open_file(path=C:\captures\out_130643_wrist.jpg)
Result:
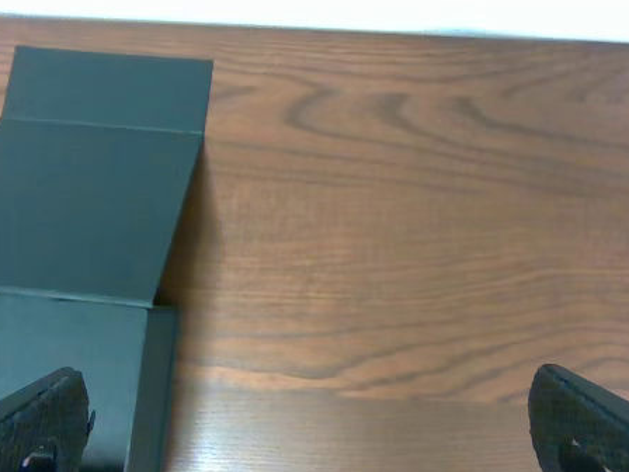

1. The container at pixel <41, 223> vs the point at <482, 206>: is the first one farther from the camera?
no
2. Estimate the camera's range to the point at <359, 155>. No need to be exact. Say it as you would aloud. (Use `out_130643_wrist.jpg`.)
forty-four centimetres
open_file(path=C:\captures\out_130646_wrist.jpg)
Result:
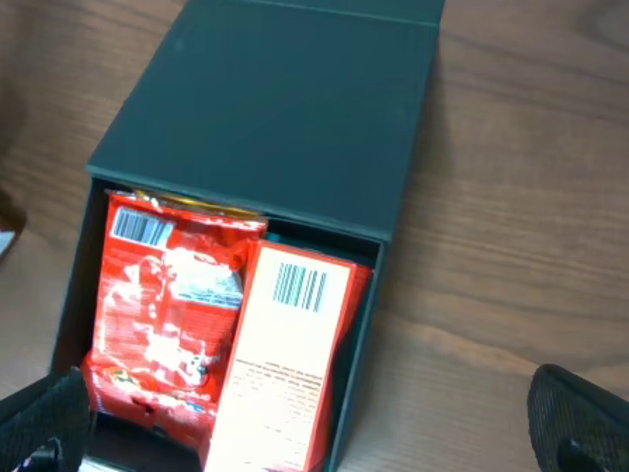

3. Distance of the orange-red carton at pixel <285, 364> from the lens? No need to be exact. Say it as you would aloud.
twenty-five centimetres
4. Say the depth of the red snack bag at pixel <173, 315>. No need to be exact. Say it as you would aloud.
thirty centimetres
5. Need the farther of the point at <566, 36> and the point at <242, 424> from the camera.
the point at <566, 36>
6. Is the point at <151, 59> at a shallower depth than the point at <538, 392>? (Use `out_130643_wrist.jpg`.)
no
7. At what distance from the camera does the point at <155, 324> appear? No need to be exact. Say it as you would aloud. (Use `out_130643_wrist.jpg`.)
thirty-four centimetres
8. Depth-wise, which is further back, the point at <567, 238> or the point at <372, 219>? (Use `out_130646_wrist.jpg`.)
the point at <567, 238>
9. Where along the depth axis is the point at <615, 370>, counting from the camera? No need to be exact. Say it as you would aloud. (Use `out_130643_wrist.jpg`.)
forty-one centimetres
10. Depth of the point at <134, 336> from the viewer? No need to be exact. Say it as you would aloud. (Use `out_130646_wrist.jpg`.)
thirty centimetres
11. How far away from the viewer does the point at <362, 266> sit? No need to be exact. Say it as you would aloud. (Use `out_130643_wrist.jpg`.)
forty-two centimetres
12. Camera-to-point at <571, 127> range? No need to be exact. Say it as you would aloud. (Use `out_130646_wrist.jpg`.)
thirty-two centimetres
